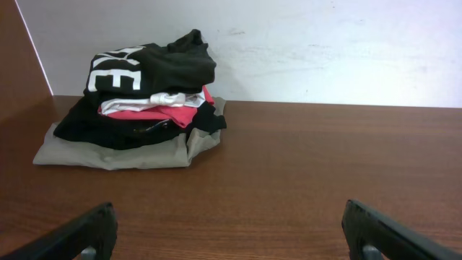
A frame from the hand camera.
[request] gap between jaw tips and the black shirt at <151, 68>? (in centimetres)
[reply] 36.0 centimetres
